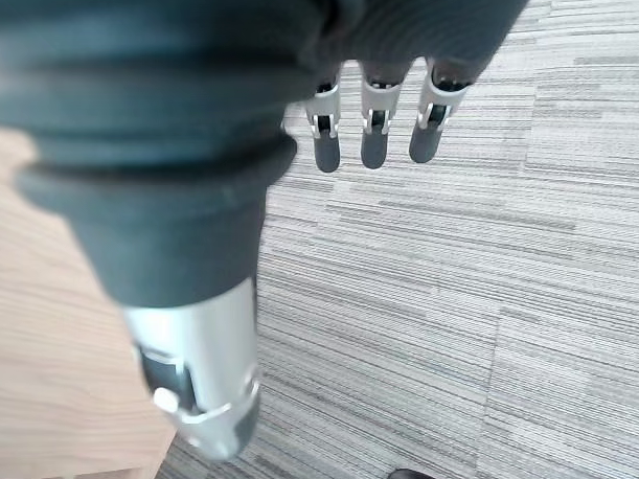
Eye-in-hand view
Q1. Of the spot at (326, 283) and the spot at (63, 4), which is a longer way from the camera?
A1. The spot at (326, 283)

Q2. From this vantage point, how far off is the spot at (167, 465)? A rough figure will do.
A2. Roughly 63 centimeters

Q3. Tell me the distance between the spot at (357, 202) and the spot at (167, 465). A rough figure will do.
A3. Roughly 68 centimeters

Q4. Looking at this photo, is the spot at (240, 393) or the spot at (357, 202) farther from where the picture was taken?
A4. The spot at (357, 202)

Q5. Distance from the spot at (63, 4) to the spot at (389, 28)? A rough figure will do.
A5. Roughly 6 centimeters

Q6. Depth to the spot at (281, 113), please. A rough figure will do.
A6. Roughly 6 centimeters

